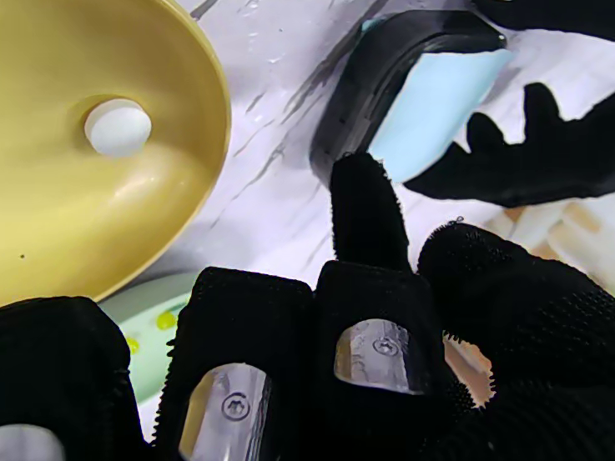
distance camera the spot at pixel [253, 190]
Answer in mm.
172 millimetres from the camera.
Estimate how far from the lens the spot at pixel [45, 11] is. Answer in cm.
I'd say 8 centimetres.
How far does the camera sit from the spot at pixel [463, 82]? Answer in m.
About 0.16 metres.
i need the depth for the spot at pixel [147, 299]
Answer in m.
Close to 0.16 metres.
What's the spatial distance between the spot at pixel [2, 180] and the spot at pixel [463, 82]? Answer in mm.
~142 millimetres
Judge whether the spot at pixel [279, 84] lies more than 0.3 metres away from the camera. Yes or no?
No.
